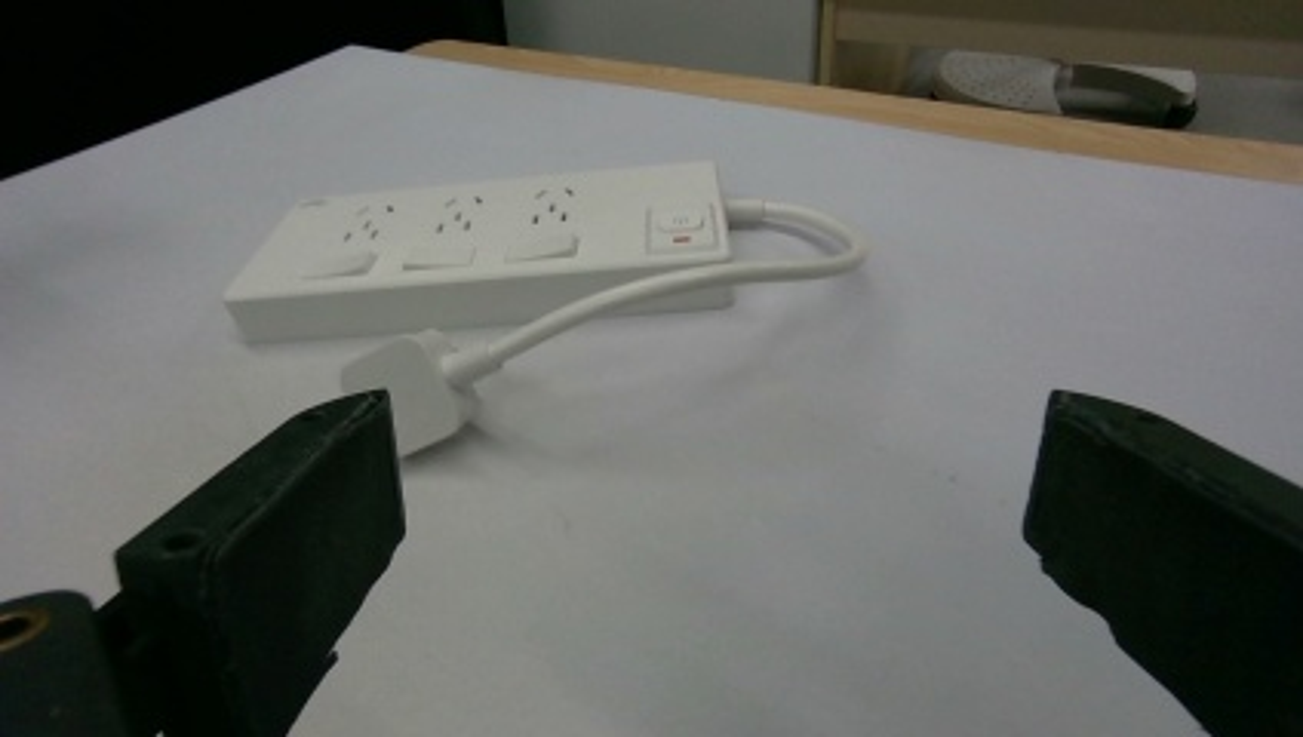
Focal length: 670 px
closest between the plug @ (x=401, y=370) and the power strip: The plug
the power strip len: 8 inches
